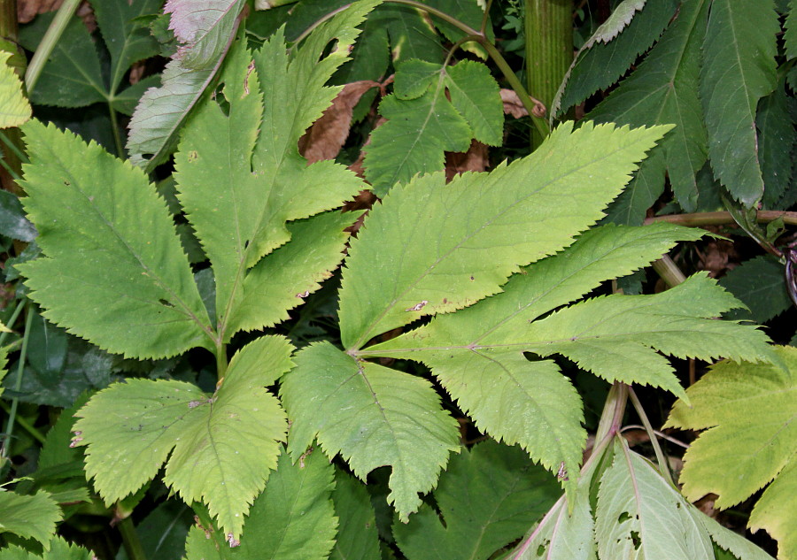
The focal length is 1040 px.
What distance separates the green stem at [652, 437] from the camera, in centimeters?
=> 48.6 cm
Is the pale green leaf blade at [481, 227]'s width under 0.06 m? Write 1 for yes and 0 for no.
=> 0
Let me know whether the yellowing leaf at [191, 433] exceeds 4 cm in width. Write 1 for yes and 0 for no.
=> 1
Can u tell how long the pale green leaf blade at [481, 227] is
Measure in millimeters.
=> 159 mm
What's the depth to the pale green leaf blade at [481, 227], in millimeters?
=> 443 mm
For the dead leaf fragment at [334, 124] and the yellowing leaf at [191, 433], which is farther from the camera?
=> the dead leaf fragment
